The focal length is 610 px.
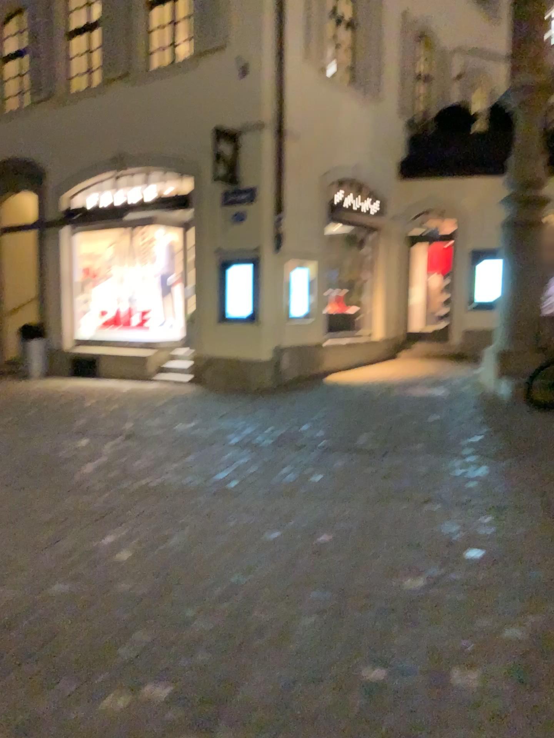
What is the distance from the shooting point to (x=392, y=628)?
247cm

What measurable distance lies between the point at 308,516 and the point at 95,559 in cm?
135

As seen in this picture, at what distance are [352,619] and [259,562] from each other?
2.35 ft

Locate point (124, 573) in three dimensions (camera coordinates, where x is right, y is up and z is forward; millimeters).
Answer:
(-741, -1040, 2998)

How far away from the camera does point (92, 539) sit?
3475 millimetres

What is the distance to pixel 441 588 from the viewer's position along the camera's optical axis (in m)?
2.83

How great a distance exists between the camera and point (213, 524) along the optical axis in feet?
12.3

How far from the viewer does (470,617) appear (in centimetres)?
257

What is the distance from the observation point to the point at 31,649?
2.34 metres

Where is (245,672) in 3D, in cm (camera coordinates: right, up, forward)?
(-11, -110, 218)

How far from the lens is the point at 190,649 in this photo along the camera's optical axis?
2324 mm

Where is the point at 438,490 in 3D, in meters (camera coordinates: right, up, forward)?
(1.17, -0.93, 4.42)

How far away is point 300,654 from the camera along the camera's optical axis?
229cm

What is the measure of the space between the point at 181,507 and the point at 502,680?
7.97 feet

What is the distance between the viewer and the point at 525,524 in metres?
3.67
